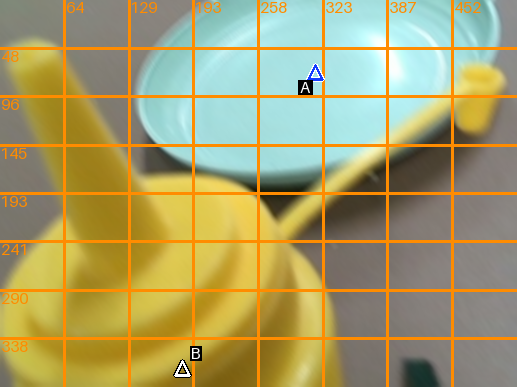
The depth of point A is 35.2 cm.
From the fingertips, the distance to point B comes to 9.9 cm.
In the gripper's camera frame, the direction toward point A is up.
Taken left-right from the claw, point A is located 1.1 cm to the right.
